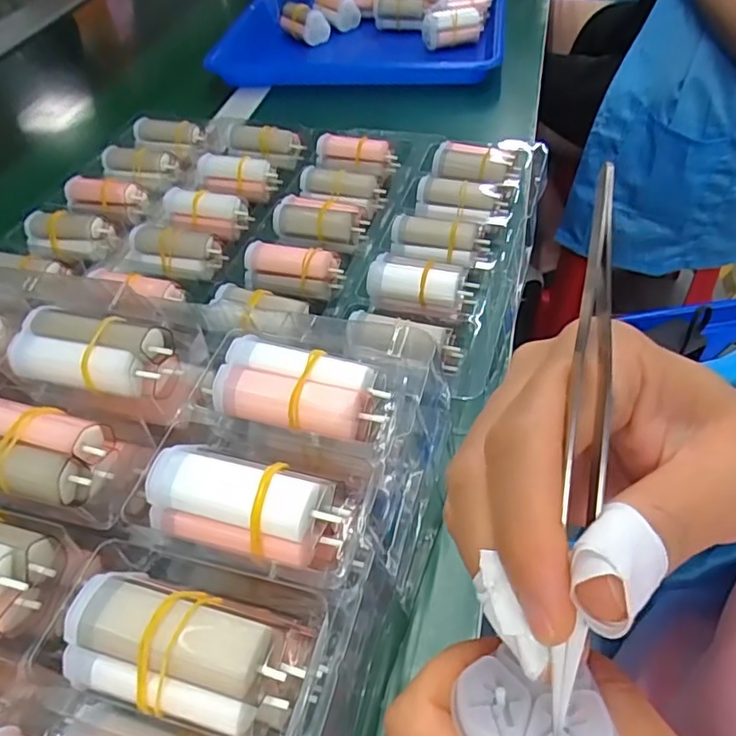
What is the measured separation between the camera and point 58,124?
245.7cm

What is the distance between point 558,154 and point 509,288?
2.702 feet

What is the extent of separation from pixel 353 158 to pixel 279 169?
73 millimetres

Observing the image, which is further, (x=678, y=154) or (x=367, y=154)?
(x=678, y=154)

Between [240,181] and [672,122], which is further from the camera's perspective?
[672,122]

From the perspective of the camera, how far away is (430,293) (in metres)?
0.375

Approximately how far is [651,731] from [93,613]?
0.160m

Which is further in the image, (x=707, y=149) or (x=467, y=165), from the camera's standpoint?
(x=707, y=149)

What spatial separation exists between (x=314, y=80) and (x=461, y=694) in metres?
0.659

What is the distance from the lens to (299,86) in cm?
66.7

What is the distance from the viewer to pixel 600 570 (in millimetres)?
110

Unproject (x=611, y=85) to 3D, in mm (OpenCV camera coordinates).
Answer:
(402, -463, 963)

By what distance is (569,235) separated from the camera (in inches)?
42.78

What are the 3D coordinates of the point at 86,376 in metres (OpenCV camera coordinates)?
(-0.122, 0.004, 0.257)

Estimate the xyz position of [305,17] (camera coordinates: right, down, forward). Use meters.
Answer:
(-0.075, -0.424, 0.728)

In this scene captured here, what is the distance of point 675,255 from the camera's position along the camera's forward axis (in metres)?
1.043

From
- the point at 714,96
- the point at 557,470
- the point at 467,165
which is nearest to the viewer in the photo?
the point at 557,470

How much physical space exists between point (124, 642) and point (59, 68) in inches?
102.38

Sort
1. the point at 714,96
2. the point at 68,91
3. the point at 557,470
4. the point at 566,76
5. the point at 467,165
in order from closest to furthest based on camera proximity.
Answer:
the point at 557,470
the point at 467,165
the point at 714,96
the point at 566,76
the point at 68,91

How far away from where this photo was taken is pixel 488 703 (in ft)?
0.438

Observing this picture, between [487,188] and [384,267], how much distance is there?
0.388ft

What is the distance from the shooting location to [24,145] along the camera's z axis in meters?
2.422

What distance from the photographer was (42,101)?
2353mm
